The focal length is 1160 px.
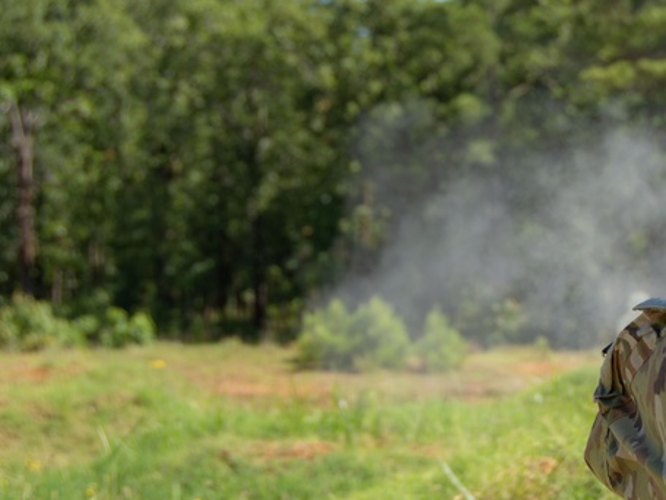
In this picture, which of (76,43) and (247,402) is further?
(76,43)

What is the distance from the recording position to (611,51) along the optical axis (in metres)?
22.9

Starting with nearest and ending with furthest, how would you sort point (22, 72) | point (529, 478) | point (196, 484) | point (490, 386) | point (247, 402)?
point (529, 478) < point (196, 484) < point (247, 402) < point (490, 386) < point (22, 72)

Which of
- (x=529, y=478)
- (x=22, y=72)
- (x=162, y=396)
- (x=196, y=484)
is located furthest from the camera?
(x=22, y=72)

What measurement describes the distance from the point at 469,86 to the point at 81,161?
11.8 m

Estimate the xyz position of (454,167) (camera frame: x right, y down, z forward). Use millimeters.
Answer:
(2978, -2014, 28126)

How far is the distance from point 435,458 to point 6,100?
2727 centimetres

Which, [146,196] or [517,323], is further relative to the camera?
[146,196]

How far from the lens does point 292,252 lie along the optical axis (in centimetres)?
3400

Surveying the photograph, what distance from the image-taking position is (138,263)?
3540 cm

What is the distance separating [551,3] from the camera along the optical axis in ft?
93.3

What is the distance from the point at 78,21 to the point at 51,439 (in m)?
25.3

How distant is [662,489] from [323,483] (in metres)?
5.45

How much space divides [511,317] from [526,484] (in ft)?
71.3

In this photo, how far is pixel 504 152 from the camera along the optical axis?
27676 millimetres

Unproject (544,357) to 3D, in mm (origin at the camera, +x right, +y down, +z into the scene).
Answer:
(3758, 1916, 20432)

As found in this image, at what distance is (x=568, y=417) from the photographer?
627cm

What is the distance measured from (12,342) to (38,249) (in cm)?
1146

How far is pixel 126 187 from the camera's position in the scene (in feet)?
113

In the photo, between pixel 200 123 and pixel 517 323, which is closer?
pixel 517 323

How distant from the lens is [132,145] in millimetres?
34046

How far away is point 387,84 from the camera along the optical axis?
29911 mm

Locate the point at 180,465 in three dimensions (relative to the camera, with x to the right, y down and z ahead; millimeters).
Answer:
(-938, 1339, 7392)
